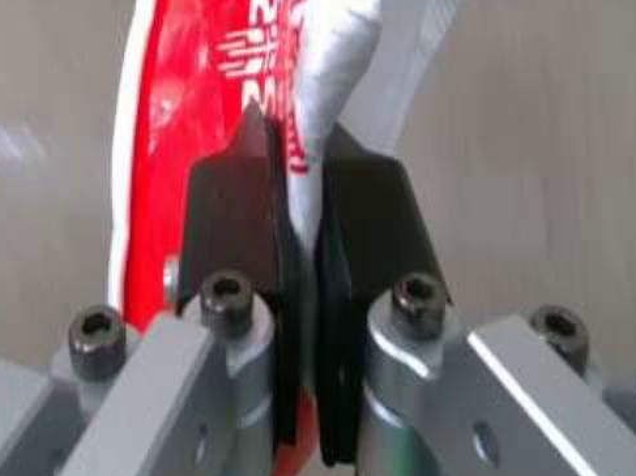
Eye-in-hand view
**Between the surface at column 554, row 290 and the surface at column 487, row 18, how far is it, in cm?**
16.5 centimetres

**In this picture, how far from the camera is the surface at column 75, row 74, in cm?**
52.9 centimetres

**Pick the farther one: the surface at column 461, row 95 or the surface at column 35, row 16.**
the surface at column 35, row 16

